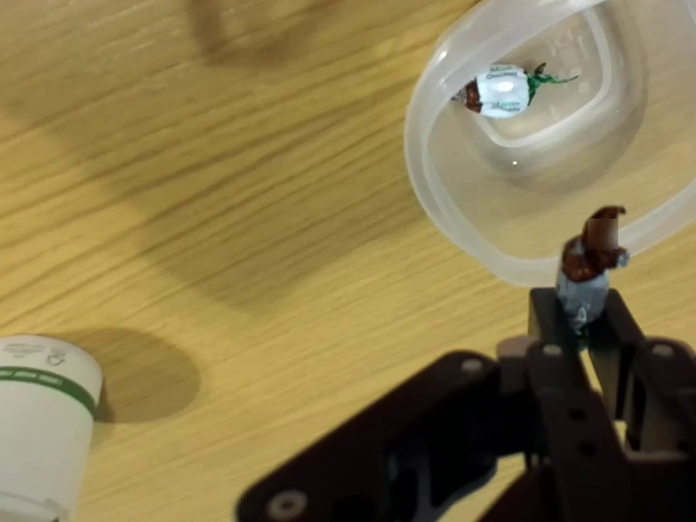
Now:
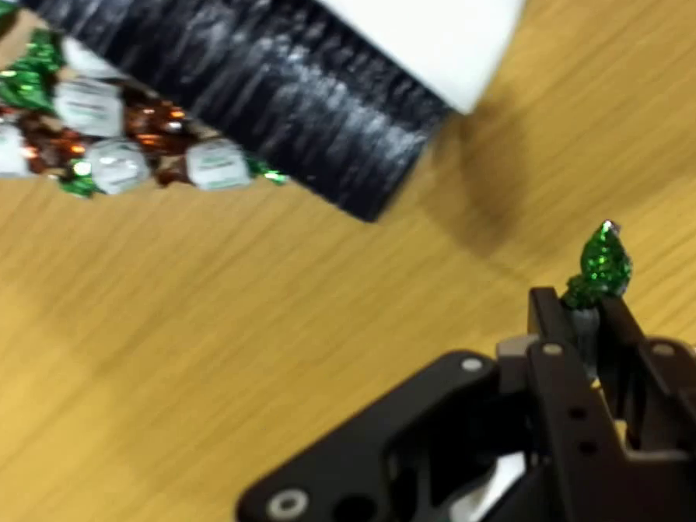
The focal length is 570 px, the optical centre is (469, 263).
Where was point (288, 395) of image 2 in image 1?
out of view
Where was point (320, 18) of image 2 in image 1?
out of view
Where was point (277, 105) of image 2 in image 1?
out of view
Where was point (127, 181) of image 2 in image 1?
out of view
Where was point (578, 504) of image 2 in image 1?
on the gripper
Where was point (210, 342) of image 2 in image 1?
out of view
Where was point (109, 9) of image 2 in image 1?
out of view
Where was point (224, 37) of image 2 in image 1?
out of view
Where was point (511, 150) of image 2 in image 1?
out of view
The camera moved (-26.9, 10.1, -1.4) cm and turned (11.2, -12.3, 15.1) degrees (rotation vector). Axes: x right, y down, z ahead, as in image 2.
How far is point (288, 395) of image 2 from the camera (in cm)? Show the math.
Match in image 1: out of view, so can't triangulate
Estimated depth ≈ 31.0 cm
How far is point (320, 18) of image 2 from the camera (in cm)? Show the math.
Match in image 1: out of view, so can't triangulate
Estimated depth ≈ 20.4 cm
